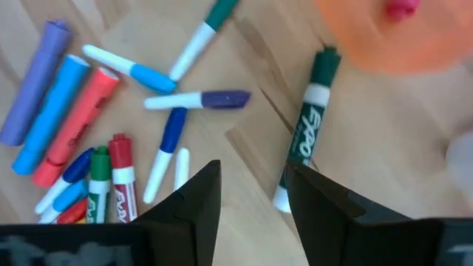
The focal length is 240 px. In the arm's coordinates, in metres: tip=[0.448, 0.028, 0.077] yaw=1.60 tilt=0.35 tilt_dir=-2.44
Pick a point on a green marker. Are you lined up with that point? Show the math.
Green marker: pixel (306, 137)
Spot straight below the gripper: (271, 146)
Error right in the picture ≈ 0.025 m
Error up in the picture ≈ 0.009 m
Picture right, in the arm's axes = (cos(yaw), sin(yaw)) = (cos(1.60), sin(1.60)) = (-0.029, 1.000)
Picture up, in the arm's axes = (-sin(yaw), cos(yaw)) = (-1.000, -0.029)
Move = error right · picture right + error up · picture up = 0.025 · (-0.029, 1.000) + 0.009 · (-1.000, -0.029) = (-0.010, 0.025) m
New position = tip + move = (0.448, 0.028) + (-0.010, 0.025) = (0.438, 0.053) m
Distance to move = √((-0.010)² + 0.025²) = 0.027 m
Lined up (within 0.02 m)? 0.027 ≥ 0.02, so no
